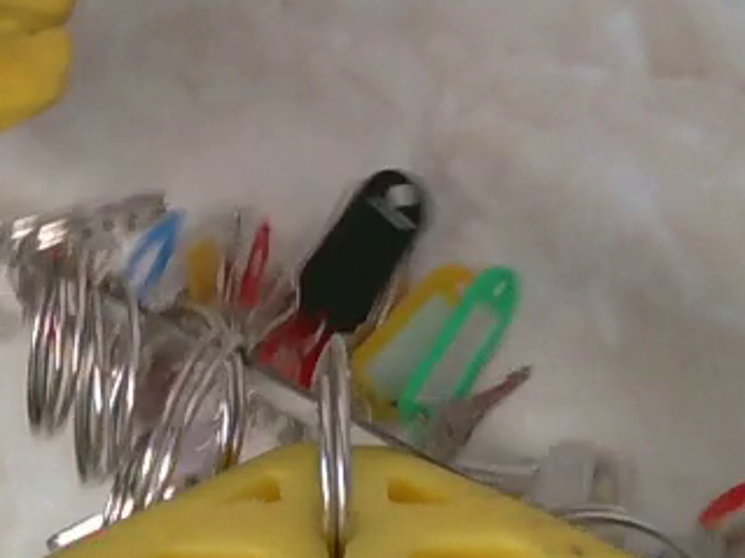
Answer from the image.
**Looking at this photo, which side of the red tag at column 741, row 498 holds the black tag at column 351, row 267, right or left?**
left

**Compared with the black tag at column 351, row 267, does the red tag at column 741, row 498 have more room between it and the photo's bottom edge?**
no

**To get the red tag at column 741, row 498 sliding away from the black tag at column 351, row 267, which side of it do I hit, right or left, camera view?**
left

